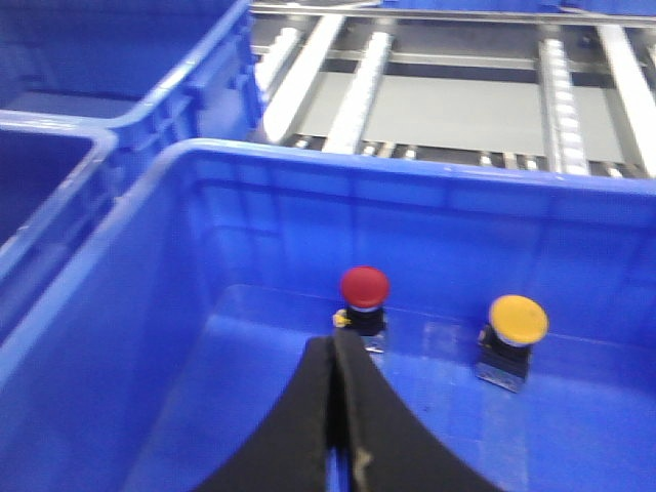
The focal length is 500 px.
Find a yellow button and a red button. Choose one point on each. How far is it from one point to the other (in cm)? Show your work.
Yellow button: pixel (518, 318), depth ≈ 34.5 cm
Red button: pixel (365, 284), depth ≈ 37.4 cm
Gap in the image plane ≈ 10.4 cm
Depth gap = 37.4 − 34.5 = 2.9 cm
Straight-line distance = √(gap in the image plane² + depth gap²) = √(10.4² + 2.9²) = 10.8 cm
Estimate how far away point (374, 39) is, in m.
0.90
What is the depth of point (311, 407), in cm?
8.3
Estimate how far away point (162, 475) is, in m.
0.36
